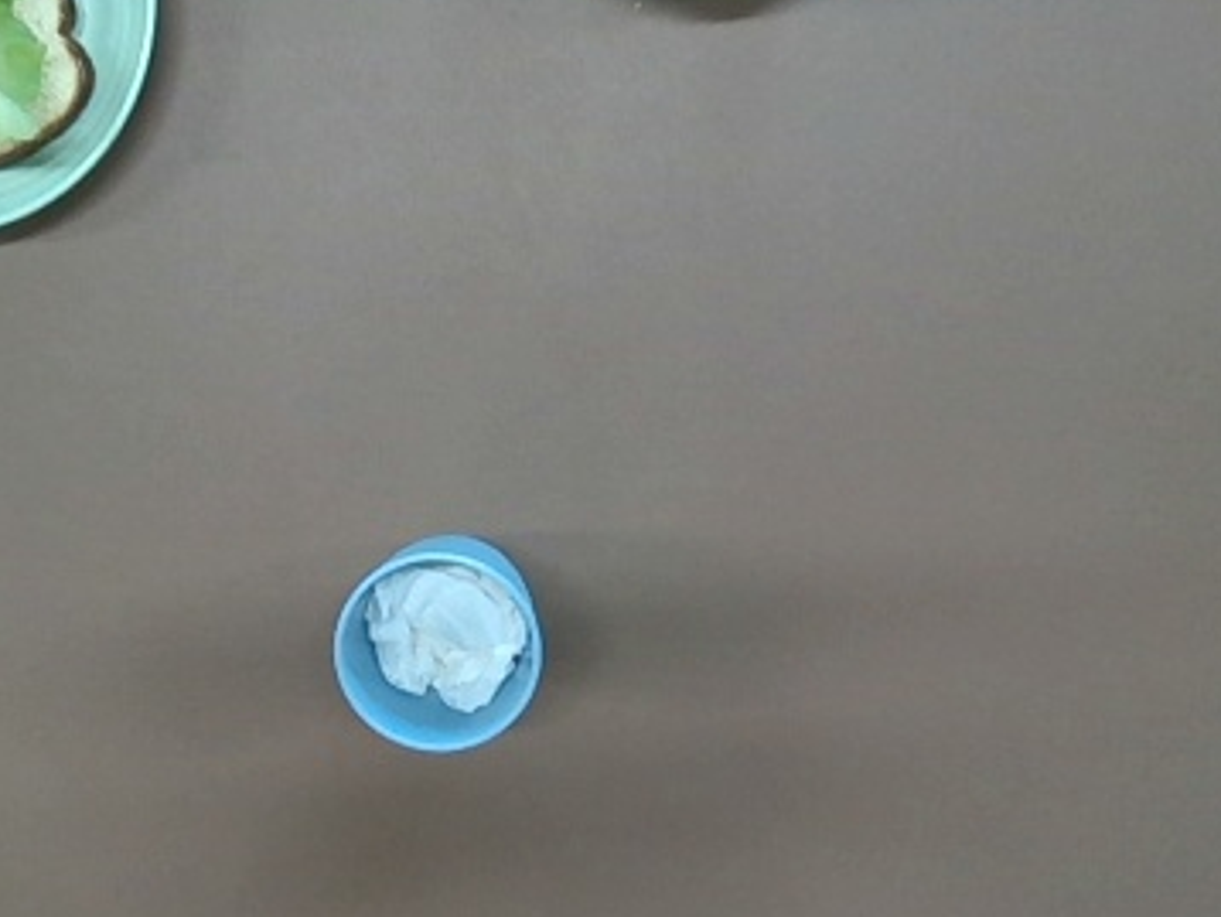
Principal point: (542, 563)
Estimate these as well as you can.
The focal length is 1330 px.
Operator: Suppose the camera sits at the origin with axes x right, y down, z forward. Where, in cm, is the blue cup?
Robot: (-5.0, 6.4, 54.2)
